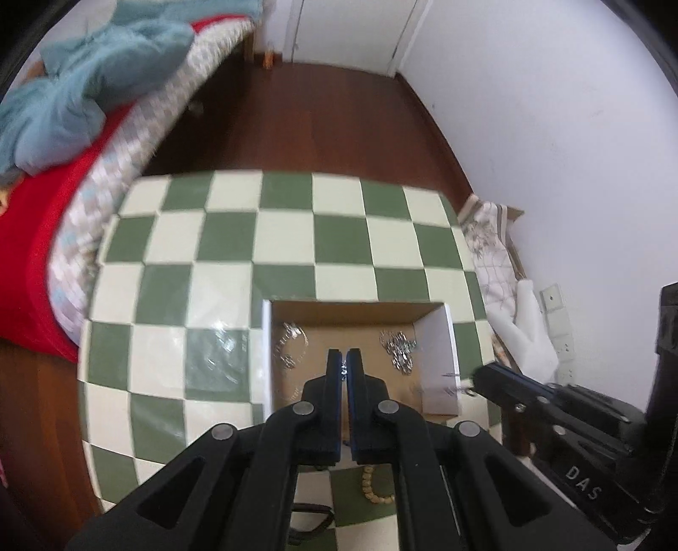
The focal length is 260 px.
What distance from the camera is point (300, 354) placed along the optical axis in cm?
26.9

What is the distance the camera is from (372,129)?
3.958ft

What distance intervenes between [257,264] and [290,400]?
0.527 ft

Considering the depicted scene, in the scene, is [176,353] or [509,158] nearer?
[176,353]

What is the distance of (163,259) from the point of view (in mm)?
270

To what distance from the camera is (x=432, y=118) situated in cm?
130.1

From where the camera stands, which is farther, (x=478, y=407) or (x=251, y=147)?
(x=251, y=147)

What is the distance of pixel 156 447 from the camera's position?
18.8cm

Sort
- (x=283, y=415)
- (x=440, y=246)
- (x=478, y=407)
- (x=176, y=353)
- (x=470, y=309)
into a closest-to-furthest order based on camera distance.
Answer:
(x=283, y=415)
(x=176, y=353)
(x=478, y=407)
(x=470, y=309)
(x=440, y=246)

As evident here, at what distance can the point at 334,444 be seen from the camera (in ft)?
0.222

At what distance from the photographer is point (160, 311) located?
247 millimetres

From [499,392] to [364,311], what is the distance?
0.518ft

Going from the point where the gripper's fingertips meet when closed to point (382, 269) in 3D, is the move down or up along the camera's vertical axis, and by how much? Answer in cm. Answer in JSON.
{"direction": "up", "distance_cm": 5.9}

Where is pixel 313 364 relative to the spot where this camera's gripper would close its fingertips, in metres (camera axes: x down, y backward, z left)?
(0.047, -0.138, 0.029)

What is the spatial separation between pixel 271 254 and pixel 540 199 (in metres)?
0.927

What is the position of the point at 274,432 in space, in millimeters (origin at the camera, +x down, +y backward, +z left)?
(42, -66, 19)

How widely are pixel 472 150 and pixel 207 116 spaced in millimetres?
1350

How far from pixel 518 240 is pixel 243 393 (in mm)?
1009

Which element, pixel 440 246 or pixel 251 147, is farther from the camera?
pixel 251 147

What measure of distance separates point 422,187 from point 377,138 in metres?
0.365

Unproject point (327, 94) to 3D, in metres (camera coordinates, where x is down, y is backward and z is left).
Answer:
(-1.188, -1.277, 0.082)

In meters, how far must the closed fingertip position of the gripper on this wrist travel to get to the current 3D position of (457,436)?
0.077

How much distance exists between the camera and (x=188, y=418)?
214 mm

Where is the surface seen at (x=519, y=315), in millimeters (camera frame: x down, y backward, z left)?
(80, -612, -507)

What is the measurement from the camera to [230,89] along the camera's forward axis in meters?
1.139

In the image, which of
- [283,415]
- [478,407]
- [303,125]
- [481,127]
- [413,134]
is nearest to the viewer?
[283,415]

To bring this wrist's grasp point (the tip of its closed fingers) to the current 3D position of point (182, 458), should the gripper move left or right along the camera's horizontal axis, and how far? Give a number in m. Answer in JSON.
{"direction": "left", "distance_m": 0.043}
